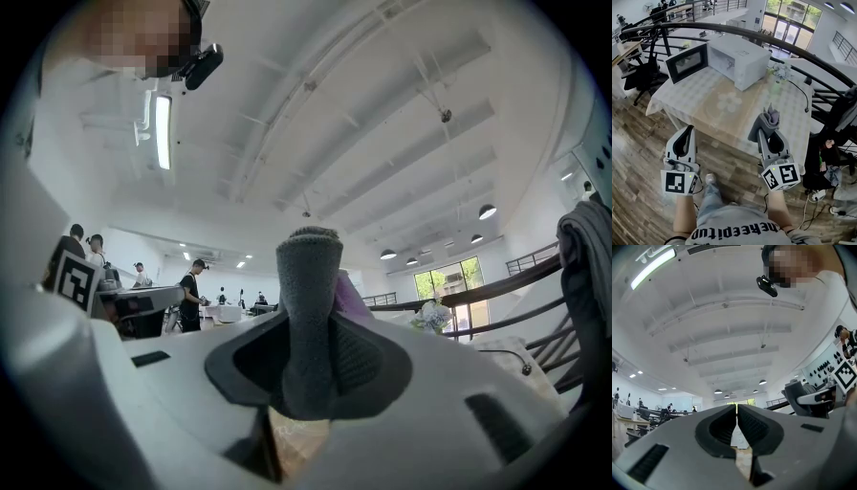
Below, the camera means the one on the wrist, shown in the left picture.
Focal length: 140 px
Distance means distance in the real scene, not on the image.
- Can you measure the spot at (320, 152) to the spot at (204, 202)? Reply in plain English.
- Best guess: 2.97 m.
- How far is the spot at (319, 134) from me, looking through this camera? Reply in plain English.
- Around 2.24 m.
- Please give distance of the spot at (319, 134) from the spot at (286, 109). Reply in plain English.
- Roughly 0.83 m in a straight line.
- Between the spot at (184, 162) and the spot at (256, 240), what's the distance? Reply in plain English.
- It's about 2.45 m.
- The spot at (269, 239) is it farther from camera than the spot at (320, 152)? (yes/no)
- Yes.
